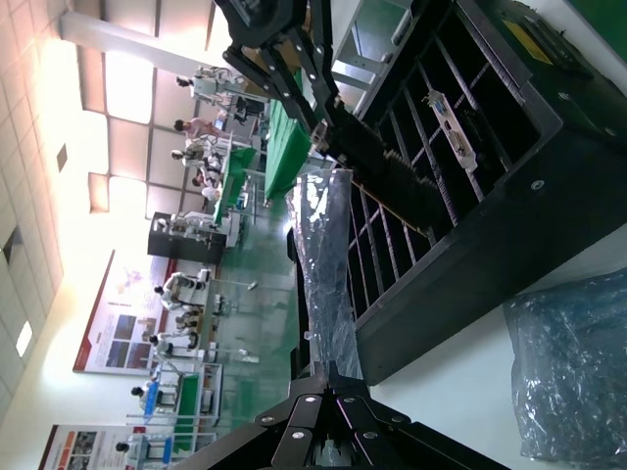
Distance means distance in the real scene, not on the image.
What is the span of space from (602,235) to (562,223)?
0.188 feet

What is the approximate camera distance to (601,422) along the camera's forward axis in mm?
332

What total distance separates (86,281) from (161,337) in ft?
7.177

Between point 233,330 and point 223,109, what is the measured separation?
348.4cm

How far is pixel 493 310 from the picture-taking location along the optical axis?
48.9 centimetres

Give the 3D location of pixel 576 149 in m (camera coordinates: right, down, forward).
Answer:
(0.195, -0.062, 0.279)

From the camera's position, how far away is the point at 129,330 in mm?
7439

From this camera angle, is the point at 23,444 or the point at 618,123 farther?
the point at 23,444

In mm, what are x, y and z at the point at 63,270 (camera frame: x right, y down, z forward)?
(-4767, 724, 7331)

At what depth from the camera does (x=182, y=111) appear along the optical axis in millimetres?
6648

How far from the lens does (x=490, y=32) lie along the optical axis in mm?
366

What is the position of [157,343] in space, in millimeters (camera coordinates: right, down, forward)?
(-2742, 1965, 6831)

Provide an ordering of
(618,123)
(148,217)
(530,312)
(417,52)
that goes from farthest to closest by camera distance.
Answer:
(148,217) > (417,52) > (530,312) > (618,123)

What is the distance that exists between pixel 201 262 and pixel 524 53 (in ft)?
27.793

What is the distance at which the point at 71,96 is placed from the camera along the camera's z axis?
614.3cm

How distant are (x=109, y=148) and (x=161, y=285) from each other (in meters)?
2.934

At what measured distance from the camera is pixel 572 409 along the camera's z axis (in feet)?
1.167

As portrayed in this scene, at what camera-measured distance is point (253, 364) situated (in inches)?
191.45

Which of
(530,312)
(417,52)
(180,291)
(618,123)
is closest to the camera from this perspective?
(618,123)

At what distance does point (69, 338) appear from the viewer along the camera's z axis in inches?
274.68

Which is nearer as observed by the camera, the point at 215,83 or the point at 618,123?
the point at 618,123

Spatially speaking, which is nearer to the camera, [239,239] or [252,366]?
[252,366]

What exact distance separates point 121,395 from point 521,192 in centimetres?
787.4
